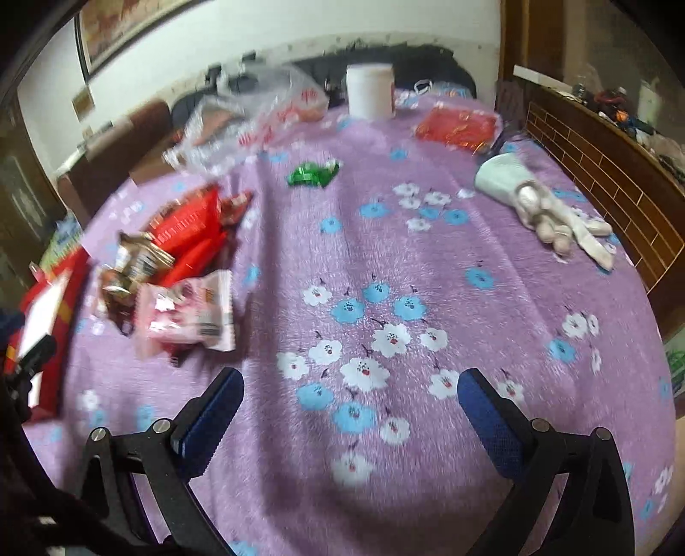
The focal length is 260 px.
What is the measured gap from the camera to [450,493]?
103 mm

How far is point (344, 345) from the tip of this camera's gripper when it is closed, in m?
0.04

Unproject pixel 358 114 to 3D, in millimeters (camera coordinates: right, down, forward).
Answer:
(16, -318, 386)

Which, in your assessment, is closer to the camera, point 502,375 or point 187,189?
point 502,375

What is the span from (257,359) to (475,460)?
14.8 centimetres

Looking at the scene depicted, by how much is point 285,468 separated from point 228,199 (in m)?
0.27

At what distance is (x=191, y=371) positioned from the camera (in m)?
0.16

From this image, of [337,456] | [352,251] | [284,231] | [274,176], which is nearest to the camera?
[337,456]

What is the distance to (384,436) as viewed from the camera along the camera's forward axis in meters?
0.13

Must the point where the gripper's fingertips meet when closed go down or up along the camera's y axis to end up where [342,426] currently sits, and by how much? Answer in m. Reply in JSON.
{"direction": "down", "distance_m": 0.037}

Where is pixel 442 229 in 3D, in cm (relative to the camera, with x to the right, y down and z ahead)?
(8.3, -5.8, 21.9)

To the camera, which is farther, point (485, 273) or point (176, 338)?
point (485, 273)

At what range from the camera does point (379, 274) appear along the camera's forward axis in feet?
0.65

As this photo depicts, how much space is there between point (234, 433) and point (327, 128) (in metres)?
0.44

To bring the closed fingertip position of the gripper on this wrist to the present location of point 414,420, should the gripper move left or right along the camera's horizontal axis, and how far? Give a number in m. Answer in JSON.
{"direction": "right", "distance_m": 0.036}

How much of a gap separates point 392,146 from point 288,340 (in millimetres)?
294

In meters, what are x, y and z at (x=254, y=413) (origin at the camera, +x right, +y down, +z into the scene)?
(-0.058, 0.072, 0.141)

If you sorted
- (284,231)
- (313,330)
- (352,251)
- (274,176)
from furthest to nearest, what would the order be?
(274,176) > (284,231) > (352,251) > (313,330)

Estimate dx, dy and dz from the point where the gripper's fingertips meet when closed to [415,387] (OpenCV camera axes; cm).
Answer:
(3.8, 1.8, 1.6)

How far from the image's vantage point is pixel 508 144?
0.30 metres

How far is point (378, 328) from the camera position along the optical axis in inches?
6.73

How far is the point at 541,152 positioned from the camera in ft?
0.97

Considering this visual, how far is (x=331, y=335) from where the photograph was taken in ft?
0.56

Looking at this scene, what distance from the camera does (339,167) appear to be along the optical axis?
0.29 meters

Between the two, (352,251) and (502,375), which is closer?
(502,375)

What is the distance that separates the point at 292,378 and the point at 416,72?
1577mm

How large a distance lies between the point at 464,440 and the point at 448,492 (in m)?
0.03
